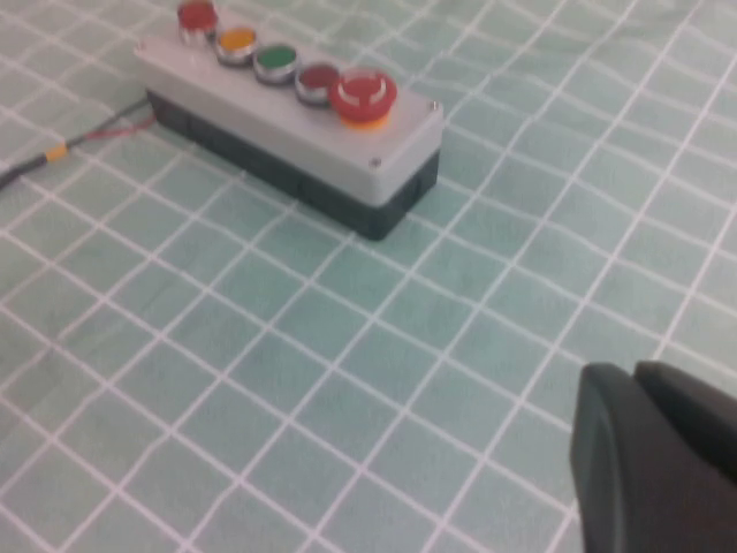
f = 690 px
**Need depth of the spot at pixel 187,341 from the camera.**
40 cm.

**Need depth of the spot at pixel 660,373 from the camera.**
11 cm.

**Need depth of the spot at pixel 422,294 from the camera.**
41 cm.

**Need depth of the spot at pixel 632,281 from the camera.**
42 cm.

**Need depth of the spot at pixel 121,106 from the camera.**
52 cm.

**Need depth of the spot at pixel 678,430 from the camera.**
8 cm.

